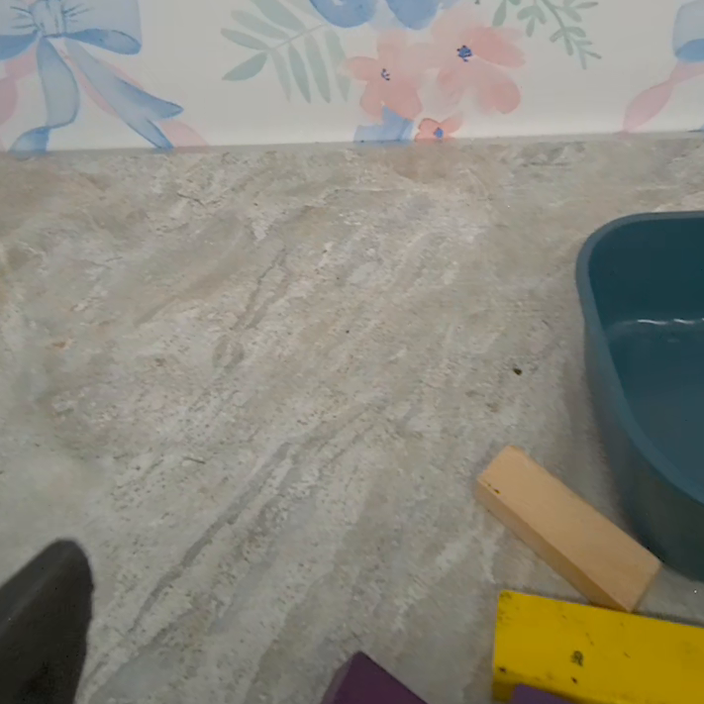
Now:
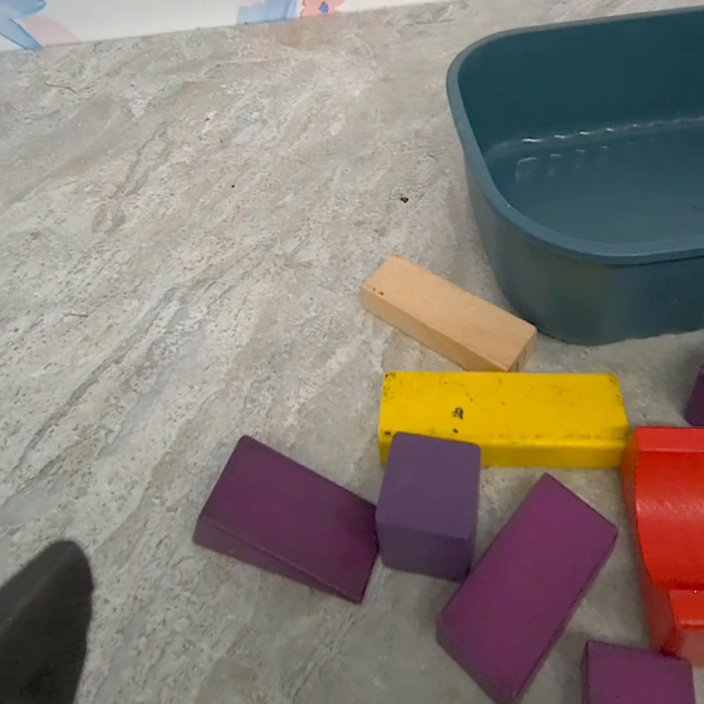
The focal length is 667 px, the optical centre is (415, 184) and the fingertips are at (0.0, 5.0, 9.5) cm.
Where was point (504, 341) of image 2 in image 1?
[627, 573]
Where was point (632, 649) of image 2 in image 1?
out of view
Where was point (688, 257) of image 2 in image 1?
out of view
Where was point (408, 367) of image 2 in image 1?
[521, 581]
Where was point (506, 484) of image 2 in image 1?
out of view
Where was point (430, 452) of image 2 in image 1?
out of view
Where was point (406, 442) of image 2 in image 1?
[527, 697]
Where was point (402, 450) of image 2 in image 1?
out of view
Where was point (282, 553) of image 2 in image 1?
out of view
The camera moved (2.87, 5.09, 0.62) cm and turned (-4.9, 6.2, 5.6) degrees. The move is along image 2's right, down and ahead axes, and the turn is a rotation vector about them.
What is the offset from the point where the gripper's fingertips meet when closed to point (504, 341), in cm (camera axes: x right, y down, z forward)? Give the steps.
In image 1: (627, 573)
Lens distortion: small, but non-square pixels can throw off triangulation
Depth by eye ≈ 26.8 cm
Right of the camera ≈ 3.6 cm
Down from the camera ≈ 5.9 cm
Offset = (right, down, depth) − fingertips = (3.6, 5.9, 26.8) − (0.0, 5.0, 9.5) = (3.6, 0.9, 17.3) cm
Would the fingertips close on that exact spot? no
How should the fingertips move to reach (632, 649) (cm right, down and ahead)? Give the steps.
In image 1: out of view, so can't triangulate
Depth by eye ≈ 18.7 cm
Right of the camera ≈ 6.1 cm
Down from the camera ≈ 12.2 cm
Offset = (right, down, depth) − fingertips = (6.1, 12.2, 18.7) − (0.0, 5.0, 9.5) = (6.1, 7.2, 9.2) cm
Would the fingertips close on that exact spot? no
